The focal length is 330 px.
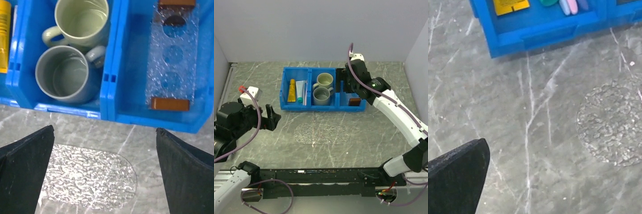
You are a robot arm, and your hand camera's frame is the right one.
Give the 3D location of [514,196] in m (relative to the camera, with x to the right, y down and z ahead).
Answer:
(-0.023, 0.108, 0.406)

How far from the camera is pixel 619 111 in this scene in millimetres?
435

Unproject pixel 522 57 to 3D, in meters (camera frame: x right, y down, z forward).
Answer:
(-0.015, -0.066, 0.453)

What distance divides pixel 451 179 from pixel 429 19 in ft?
1.275

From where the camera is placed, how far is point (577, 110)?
43.5cm

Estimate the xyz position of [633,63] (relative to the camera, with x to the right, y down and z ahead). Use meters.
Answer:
(0.141, -0.062, 0.454)

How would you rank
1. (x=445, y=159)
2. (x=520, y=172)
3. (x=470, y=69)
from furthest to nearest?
(x=470, y=69), (x=520, y=172), (x=445, y=159)

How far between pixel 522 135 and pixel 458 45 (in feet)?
0.482

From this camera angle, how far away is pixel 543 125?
0.429 metres

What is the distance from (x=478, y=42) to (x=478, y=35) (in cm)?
1.1

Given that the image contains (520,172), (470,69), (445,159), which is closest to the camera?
(445,159)

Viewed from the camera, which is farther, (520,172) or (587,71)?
(587,71)

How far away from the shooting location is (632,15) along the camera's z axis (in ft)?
1.380

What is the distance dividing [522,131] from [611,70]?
0.495ft

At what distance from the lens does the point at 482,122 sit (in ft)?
1.407

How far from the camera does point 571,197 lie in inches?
15.97

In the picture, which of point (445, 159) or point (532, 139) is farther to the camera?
point (532, 139)

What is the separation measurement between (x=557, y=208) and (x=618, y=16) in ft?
0.838

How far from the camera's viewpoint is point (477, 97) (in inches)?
17.20

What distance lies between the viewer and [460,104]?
0.434 meters

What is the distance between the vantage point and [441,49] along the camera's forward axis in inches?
17.85

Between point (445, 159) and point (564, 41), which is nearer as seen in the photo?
point (445, 159)

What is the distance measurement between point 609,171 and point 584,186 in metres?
0.038
